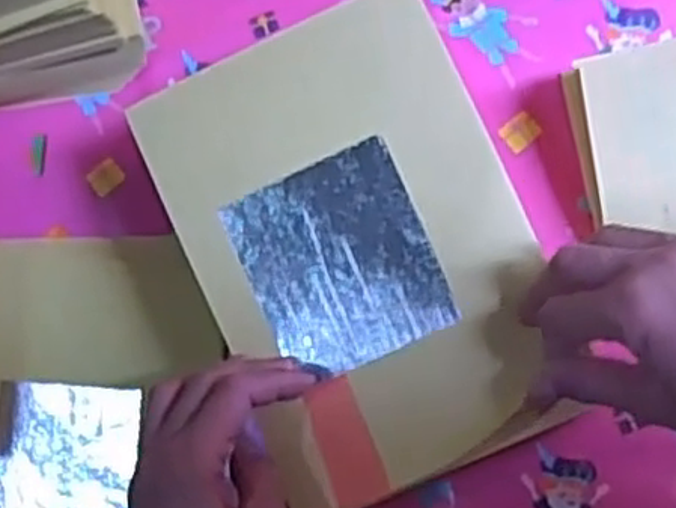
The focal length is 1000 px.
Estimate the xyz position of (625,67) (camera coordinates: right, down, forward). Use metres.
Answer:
(0.151, -0.098, 0.534)

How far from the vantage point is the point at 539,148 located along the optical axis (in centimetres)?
58.2

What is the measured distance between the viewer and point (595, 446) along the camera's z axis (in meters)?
0.556

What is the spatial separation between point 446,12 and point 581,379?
10.17 inches

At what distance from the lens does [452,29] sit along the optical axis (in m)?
0.598

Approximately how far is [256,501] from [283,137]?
7.00 inches

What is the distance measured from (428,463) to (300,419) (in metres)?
0.066

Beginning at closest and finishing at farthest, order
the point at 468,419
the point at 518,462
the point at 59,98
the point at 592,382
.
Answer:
the point at 592,382, the point at 468,419, the point at 518,462, the point at 59,98

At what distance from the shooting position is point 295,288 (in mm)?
500

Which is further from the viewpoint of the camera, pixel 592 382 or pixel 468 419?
pixel 468 419

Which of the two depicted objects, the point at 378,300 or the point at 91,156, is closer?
the point at 378,300

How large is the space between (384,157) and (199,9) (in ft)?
0.624

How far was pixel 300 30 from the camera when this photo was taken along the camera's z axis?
49.5 centimetres

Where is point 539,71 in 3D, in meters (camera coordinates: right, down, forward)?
(0.117, -0.106, 0.588)

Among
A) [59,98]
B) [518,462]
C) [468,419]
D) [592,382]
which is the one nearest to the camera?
[592,382]

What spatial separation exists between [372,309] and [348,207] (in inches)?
2.06

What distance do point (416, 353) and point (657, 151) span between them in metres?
0.178

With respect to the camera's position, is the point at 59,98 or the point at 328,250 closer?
the point at 328,250

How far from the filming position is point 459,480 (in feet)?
1.848

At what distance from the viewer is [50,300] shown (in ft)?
1.951

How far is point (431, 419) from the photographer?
48.0 cm

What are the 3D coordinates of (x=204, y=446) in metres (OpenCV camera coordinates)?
(-0.058, 0.084, 0.433)

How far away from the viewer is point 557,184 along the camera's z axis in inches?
22.80
